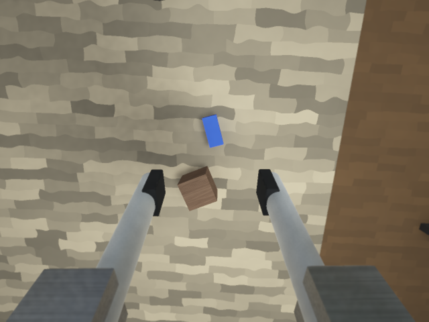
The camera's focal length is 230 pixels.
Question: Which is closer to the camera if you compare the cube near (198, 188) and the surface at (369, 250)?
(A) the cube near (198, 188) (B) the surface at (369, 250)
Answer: A

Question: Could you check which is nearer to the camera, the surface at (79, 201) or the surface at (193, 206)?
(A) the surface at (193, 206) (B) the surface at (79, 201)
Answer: A

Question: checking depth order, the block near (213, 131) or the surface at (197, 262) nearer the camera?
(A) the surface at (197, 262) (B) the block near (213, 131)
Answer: B

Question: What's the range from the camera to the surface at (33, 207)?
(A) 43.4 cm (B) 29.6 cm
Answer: A

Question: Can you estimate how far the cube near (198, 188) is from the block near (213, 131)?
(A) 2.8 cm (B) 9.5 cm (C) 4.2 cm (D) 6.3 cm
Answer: B

